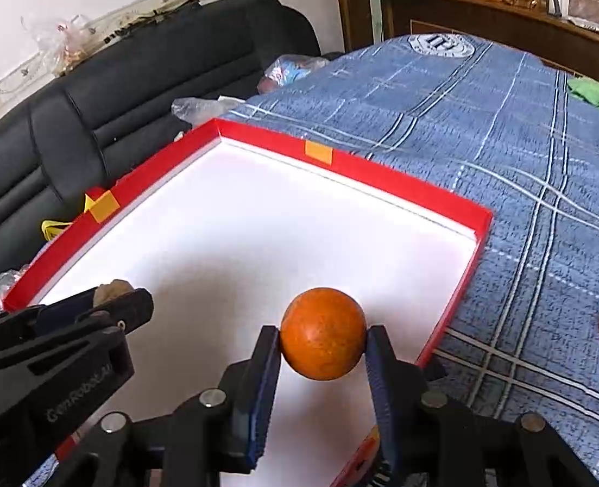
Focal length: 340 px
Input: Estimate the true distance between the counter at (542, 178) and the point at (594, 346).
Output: 152 millimeters
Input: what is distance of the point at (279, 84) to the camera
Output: 868 millimeters
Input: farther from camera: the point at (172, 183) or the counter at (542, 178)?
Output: The point at (172, 183)
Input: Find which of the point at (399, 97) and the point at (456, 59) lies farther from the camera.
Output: The point at (456, 59)
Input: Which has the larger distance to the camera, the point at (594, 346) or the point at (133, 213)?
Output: The point at (133, 213)
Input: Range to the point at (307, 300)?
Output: 113 millimeters
